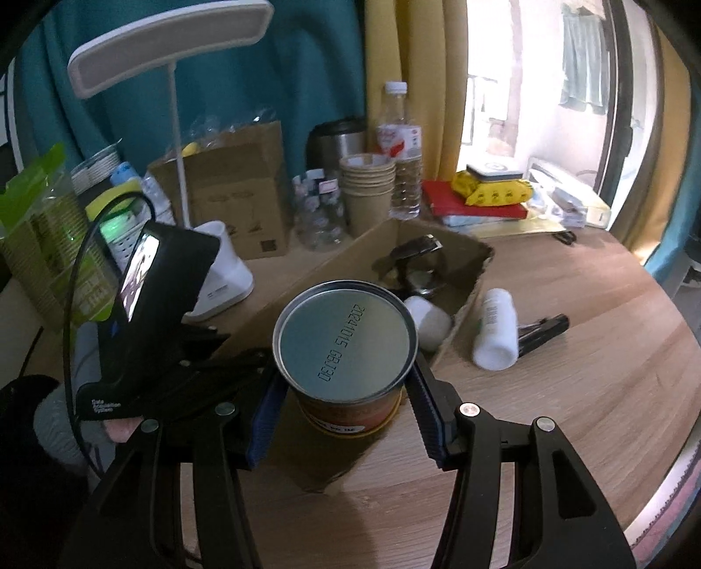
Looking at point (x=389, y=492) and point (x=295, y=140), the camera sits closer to point (x=389, y=492).
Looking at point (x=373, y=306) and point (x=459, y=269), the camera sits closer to point (x=373, y=306).
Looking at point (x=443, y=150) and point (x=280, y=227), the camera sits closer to point (x=280, y=227).
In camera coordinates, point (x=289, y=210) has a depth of forty-one centimetres.
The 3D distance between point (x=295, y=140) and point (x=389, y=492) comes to forty-six centimetres.
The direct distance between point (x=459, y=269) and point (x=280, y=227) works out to twenty-three centimetres.
